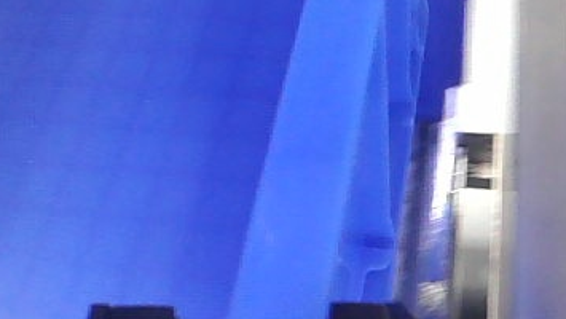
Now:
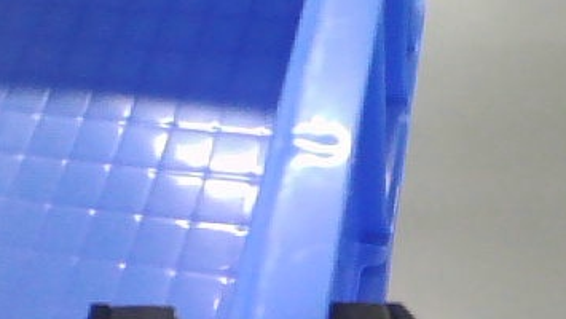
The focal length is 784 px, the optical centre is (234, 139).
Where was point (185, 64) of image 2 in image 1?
[184, 72]
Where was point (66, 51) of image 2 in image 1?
[65, 59]
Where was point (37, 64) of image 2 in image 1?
[36, 72]
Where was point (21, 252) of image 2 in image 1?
[20, 260]
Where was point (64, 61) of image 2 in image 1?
[63, 68]
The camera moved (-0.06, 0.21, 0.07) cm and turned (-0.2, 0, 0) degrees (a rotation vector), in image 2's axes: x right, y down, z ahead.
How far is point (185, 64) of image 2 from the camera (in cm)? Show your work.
Same point in image 1: (184, 72)
Lens distortion: small
Without the rotation = (184, 72) rotated by (0.2, 0, 0) degrees = (184, 69)
Parallax in y = 69 - 64 = 5 px, too small to triangulate
Depth ~ 35.8 cm
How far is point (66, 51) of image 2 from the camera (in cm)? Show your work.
Same point in image 1: (65, 59)
Lens distortion: small
Without the rotation = (65, 59) rotated by (0.2, 0, 0) degrees = (65, 56)
Parallax in y = 56 - 51 = 5 px, too small to triangulate
Depth ~ 37.3 cm
